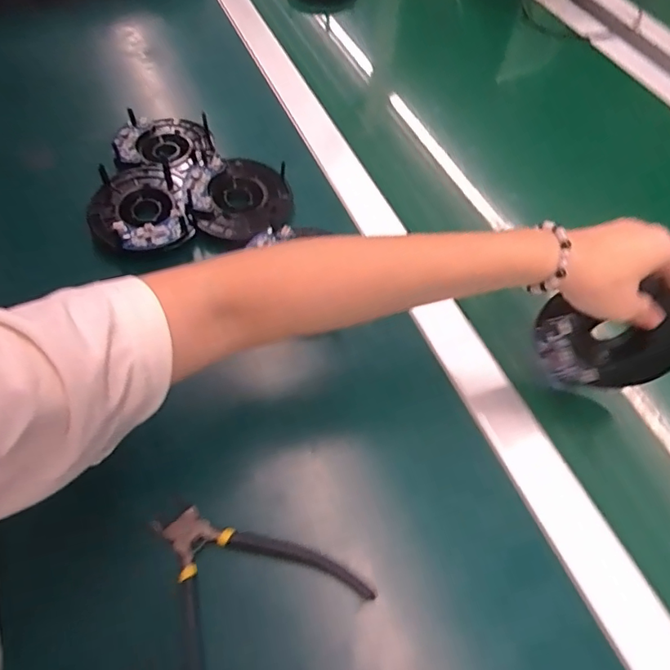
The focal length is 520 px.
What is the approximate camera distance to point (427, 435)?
412 millimetres

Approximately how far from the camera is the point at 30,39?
692 millimetres

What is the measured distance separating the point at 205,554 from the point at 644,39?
87.1cm

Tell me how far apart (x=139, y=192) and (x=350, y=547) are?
1.229ft

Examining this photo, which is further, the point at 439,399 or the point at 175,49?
the point at 175,49

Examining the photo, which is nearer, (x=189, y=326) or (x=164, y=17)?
(x=189, y=326)

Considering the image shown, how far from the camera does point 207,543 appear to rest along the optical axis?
0.34 m

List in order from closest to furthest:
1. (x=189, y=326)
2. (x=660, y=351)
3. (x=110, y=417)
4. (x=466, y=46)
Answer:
(x=110, y=417) → (x=189, y=326) → (x=660, y=351) → (x=466, y=46)

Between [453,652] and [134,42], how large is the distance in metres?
0.75

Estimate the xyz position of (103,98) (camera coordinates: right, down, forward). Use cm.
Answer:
(-28.9, -29.5, 64.5)

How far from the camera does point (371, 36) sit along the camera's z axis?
1.27m

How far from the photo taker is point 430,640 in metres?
0.32

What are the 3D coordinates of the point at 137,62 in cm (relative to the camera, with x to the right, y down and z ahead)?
(-24.6, -34.0, 64.5)

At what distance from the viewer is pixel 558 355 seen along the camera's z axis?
0.39 metres

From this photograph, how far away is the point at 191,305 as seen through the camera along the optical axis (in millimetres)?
290

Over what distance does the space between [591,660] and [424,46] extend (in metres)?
1.20

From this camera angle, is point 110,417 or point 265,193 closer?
point 110,417

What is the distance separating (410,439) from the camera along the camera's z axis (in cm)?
41.1

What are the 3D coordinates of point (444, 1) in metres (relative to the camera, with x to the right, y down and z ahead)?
(0.217, -0.665, 1.029)

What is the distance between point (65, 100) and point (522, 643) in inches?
29.39

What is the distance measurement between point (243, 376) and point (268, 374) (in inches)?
0.82

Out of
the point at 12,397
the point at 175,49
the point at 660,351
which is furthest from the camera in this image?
the point at 175,49

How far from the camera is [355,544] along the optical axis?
13.93 inches
